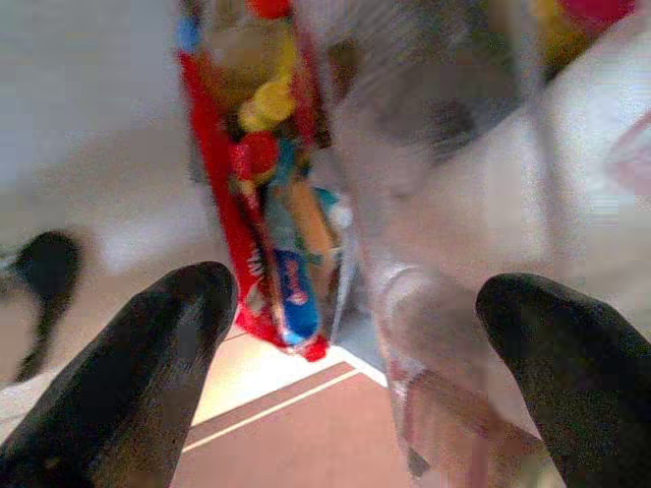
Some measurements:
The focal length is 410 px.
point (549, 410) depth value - 3 inches
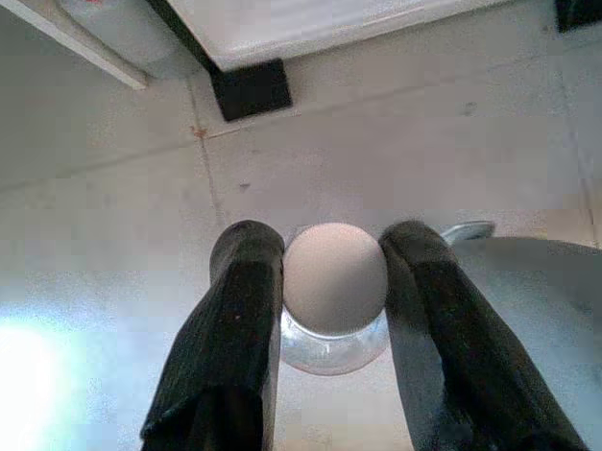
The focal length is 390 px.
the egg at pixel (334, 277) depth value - 4 inches
